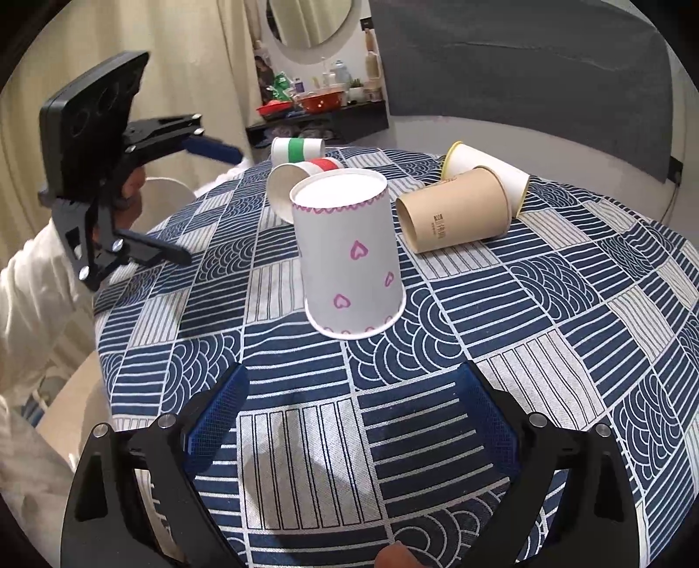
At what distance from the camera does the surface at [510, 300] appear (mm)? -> 175 millimetres
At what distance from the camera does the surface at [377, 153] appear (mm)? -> 471 millimetres
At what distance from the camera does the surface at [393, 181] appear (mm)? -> 361 millimetres
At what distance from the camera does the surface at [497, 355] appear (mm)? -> 147 millimetres
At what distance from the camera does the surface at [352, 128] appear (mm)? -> 879 millimetres
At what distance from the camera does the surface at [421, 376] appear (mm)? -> 148 millimetres
